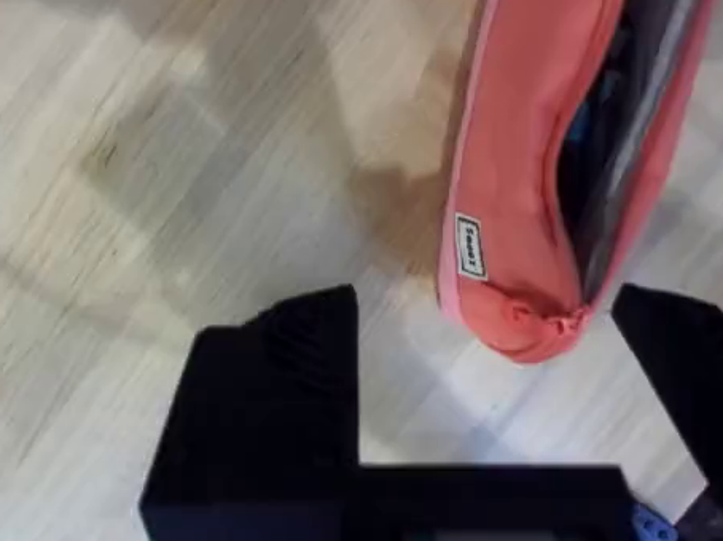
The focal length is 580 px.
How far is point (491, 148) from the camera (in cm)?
29.2
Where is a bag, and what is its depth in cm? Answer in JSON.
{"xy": [588, 54], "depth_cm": 25.0}
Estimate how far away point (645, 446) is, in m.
0.44
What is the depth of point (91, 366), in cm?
31.6
